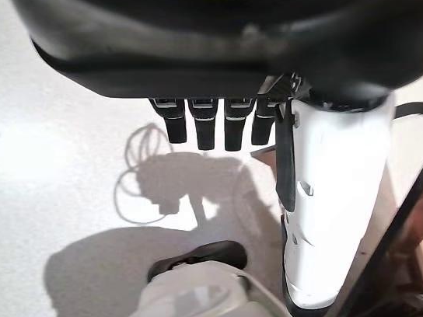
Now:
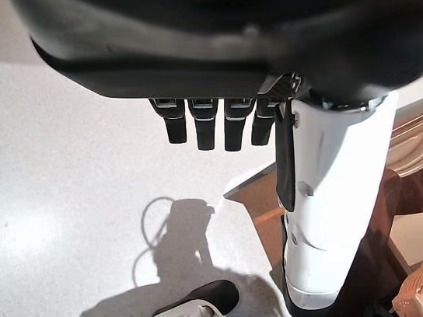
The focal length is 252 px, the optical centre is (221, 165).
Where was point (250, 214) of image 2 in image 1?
[275, 180]
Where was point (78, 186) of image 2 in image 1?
[87, 108]
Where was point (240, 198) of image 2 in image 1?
[267, 160]
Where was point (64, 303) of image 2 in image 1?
[57, 234]
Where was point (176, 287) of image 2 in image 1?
[182, 241]
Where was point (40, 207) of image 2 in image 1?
[40, 123]
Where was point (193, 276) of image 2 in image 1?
[201, 233]
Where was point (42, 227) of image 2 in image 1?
[40, 146]
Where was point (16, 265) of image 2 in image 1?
[7, 183]
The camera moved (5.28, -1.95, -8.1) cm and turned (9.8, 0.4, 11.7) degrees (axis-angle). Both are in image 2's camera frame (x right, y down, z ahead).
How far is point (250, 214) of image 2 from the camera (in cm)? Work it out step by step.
In image 1: (275, 180)
Lens distortion: small
With the camera's turn undone = (275, 180) rotated by (-9.8, -0.4, -11.7) degrees = (281, 212)
Disparity in x = 281 - 250 = 31 px
Pixels from centre = 281 - 221 = 60 px
Depth = (focal length * move right - pixels from centre * move ahead) / disparity = (252 * 5.28 - 60 * (-8.1)) / 31 = (1330.56 - (-486)) / 31 = 1816.56 / 31 = 58.6 cm
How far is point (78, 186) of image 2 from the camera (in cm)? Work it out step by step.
In image 1: (87, 108)
Lens distortion: small
With the camera's turn undone = (87, 108) rotated by (-9.8, -0.4, -11.7) degrees = (82, 180)
Disparity in y = 180 - 186 = -6 px, too small to triangulate
Estimated depth ~ 56.9 cm
